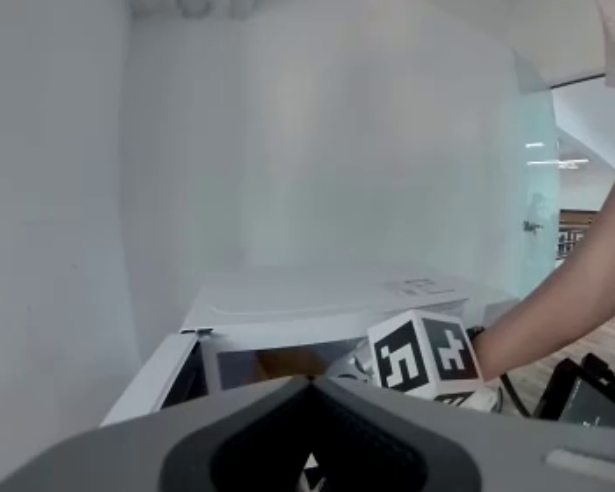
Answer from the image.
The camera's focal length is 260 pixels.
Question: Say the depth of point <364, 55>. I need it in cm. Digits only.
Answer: 116.5

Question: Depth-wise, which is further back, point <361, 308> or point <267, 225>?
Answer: point <267, 225>

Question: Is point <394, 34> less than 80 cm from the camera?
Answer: no

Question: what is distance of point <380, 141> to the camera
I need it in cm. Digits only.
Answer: 124.3

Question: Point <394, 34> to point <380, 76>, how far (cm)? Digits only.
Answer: 31.5

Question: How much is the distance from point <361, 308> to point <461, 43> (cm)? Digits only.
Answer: 196.8

